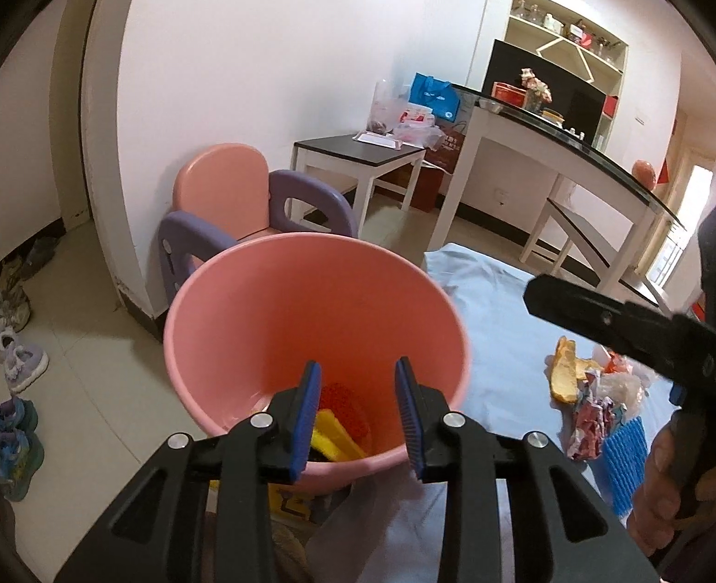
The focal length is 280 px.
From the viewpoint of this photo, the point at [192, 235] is 41.9 cm away.
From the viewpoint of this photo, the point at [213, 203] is 54.5 cm away.
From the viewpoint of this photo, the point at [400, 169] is 171.2 cm away.
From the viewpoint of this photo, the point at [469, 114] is 144.5 cm away.
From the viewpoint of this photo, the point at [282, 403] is 8.9 cm away.
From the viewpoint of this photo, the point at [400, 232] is 149.9 cm away.
